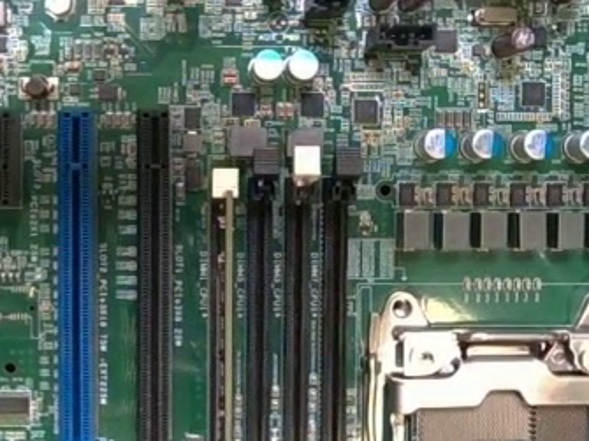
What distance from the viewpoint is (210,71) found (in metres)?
0.188

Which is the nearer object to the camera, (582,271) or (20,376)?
(20,376)

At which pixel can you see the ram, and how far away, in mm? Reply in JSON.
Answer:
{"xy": [218, 339], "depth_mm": 188}

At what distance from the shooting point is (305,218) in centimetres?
18.8

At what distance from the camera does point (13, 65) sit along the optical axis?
0.179 metres

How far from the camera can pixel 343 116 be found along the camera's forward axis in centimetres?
19.4

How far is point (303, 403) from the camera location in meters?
0.191

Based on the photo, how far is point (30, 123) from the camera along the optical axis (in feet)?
0.592

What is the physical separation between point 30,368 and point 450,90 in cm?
13.9

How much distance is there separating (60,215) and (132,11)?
2.33 inches

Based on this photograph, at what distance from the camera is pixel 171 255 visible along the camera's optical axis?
0.186 metres

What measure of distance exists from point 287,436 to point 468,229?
7.5 centimetres

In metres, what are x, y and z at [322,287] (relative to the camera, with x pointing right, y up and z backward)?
(0.007, -0.018, -0.191)

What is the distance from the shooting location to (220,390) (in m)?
0.189

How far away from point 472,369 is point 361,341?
3.0 cm

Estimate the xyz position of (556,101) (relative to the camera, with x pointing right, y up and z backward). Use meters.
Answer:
(0.072, 0.033, -0.203)
